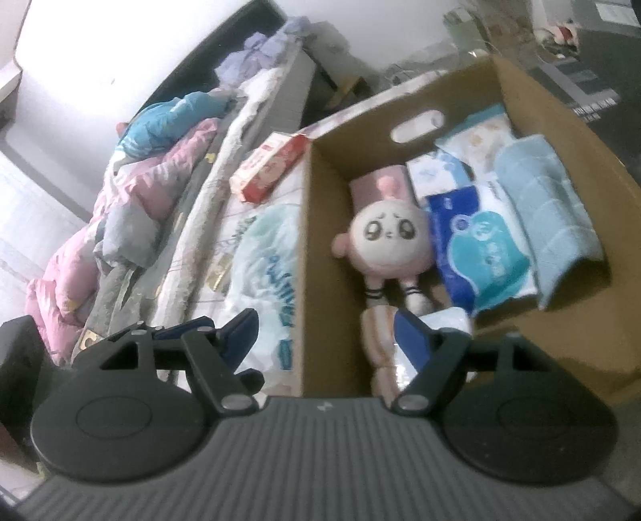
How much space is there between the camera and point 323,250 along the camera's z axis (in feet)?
1.02

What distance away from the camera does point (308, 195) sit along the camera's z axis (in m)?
0.34

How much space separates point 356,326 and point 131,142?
1342 millimetres

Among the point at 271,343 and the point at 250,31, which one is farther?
the point at 250,31

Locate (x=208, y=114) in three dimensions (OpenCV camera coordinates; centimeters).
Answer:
(-52.0, -58.8, 117.4)

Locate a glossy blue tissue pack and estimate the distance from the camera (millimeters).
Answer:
(477,249), 254 millimeters

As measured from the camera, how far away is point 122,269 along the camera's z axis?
2.724 feet

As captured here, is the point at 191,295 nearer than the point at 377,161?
No

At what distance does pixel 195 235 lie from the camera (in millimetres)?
651

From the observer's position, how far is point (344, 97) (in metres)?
1.41

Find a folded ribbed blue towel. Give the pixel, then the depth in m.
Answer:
(549, 200), 0.206 m

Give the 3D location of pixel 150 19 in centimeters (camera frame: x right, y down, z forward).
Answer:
(-128.2, -167.1, 142.3)

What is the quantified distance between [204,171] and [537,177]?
0.86 metres

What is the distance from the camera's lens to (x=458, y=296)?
247mm

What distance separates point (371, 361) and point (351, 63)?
1883 mm

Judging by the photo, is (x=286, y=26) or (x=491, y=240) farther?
(x=286, y=26)

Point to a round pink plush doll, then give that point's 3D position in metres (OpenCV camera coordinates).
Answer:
(387, 241), at (0.061, -0.005, 0.290)

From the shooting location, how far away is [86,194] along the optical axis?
2855 mm

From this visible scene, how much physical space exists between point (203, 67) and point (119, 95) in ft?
3.57

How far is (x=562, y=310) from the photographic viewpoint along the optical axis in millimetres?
208
